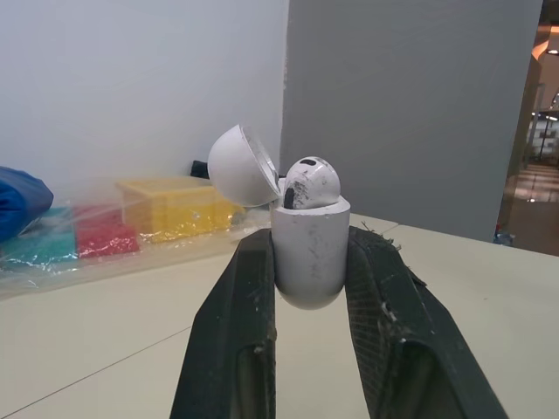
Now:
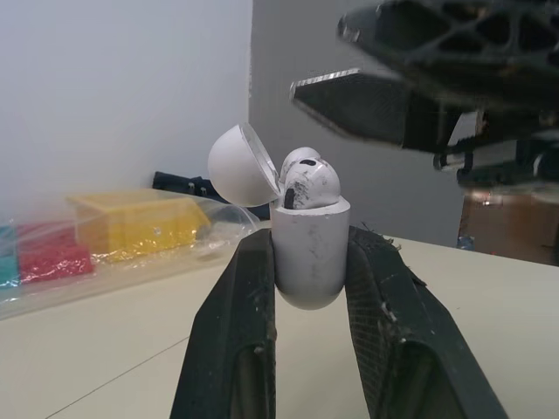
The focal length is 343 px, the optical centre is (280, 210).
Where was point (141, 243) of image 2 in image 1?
[182, 226]
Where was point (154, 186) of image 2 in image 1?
[192, 174]
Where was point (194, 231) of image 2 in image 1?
[230, 216]
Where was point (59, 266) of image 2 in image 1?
[112, 243]
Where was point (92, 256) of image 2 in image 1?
[139, 235]
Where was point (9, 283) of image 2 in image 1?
[70, 255]
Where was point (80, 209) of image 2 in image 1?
[128, 192]
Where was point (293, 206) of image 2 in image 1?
moved
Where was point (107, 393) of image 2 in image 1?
[157, 351]
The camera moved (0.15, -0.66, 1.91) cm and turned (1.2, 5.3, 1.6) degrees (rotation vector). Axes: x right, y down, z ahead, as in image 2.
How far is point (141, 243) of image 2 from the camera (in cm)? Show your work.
Same point in image 1: (182, 226)
Lens distortion: small
Without the rotation = (182, 226) rotated by (-1.2, -5.3, -1.6) degrees = (147, 237)
Disparity in x = 147 − 141 = 6 px, too small to triangulate
Depth by eye ≈ 45.0 cm
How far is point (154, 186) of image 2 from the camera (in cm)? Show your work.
Same point in image 1: (192, 174)
Lens distortion: small
Without the rotation = (192, 174) rotated by (-1.2, -5.3, -1.6) degrees = (157, 183)
Disparity in x = 157 − 154 = 3 px, too small to triangulate
Depth by eye ≈ 66.7 cm
